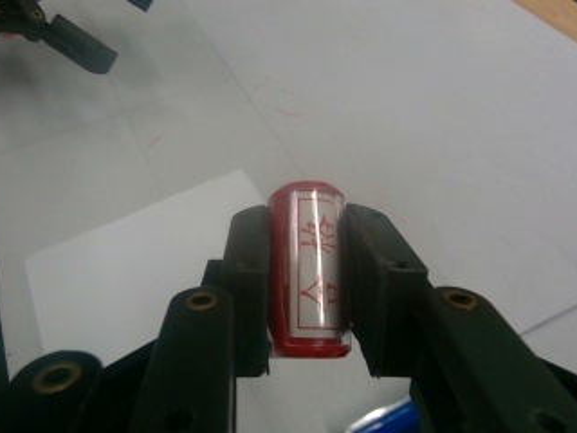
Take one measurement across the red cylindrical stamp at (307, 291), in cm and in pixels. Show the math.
Real size ≈ 4.0 cm
Opposite edges: (303, 183), (310, 356)
Size in the image = √((310 - 303)² + (356 - 183)²) = 173 px
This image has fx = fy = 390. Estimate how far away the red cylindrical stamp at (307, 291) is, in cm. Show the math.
Depth = focal length · real size / size in the image = 390 · 4.0 / 173 = 9.0 cm
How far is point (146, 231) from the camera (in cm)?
24.3
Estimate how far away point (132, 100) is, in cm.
30.8
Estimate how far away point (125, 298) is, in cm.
21.9
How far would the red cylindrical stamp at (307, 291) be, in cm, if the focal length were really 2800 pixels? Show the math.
Depth = focal length · real size / size in the image = 2800 · 4.0 / 173 = 64.7 cm
